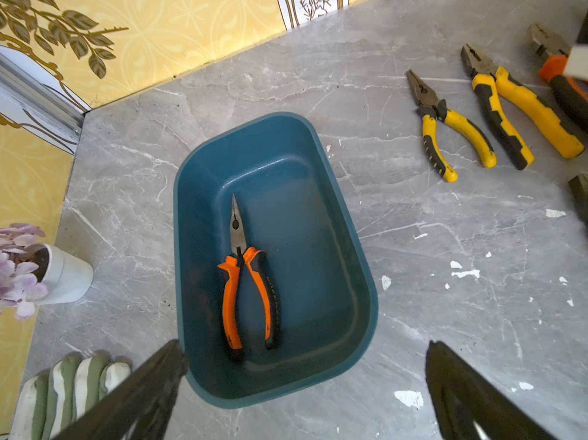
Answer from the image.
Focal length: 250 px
I want to know the distance between the gripper fingertips and the storage box at (190, 237). [m]
Answer:
0.201
